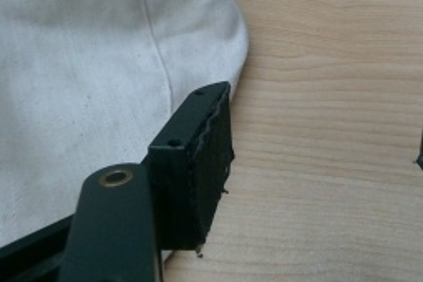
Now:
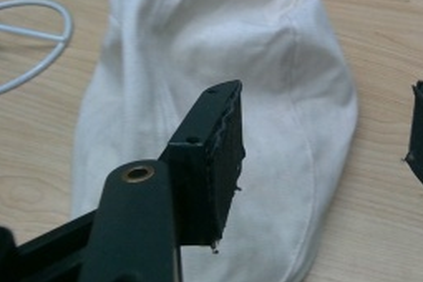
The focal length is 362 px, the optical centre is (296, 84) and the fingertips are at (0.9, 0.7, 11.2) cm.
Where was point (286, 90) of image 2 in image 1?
[144, 24]
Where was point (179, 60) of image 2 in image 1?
out of view
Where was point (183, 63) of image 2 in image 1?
out of view
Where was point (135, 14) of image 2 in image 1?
out of view
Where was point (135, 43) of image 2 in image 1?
out of view
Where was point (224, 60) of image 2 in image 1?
out of view
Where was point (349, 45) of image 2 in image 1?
out of view
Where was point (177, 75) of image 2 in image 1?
out of view
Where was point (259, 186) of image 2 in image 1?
[88, 141]
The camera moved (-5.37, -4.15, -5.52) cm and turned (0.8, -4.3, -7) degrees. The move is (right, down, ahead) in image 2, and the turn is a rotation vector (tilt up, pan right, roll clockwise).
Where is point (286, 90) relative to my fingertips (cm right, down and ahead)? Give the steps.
In image 1: (144, 24)
Lens distortion: small
With the camera's turn undone = (144, 24) rotated by (-0.8, 4.3, 7) degrees = (183, 15)
Parallax in x = 183 - 286 = -103 px
Pixels from centre = 183 - 296 = -113 px
Depth = (focal length * move right - pixels from centre * move ahead) / parallax = (362 * (-5.37) - (-113) * (-5.52)) / (-103) = (-1943.94 - 623.76) / (-103) = -2567.7 / (-103) = 24.9 cm
Right of the camera = (x - centre x) * depth / focal length = (286 - 296) * 24.9 / 362 = -0.7 cm
Down from the camera = (y - centre y) * depth / focal length = (90 - 84) * 24.9 / 362 = 0.4 cm
From the fingertips = (right, down, depth) - fingertips = (-0.7, 0.4, 24.9) - (0.9, 0.7, 11.2) = (-1.6, -0.3, 13.7) cm
Would closing now pinch that exact spot? no
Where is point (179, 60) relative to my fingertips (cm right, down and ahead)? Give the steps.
In image 1: out of view, so can't triangulate
Estimated depth ≈ 21.7 cm
Right of the camera = (x - centre x) * depth / focal length = (179 - 296) * 21.7 / 362 = -7.0 cm
Down from the camera = (y - centre y) * depth / focal length = (60 - 84) * 21.7 / 362 = -1.4 cm
From the fingertips = (right, down, depth) - fingertips = (-7.0, -1.4, 21.7) - (0.9, 0.7, 11.2) = (-7.9, -2.1, 10.5) cm
Would closing now pinch that exact spot? no
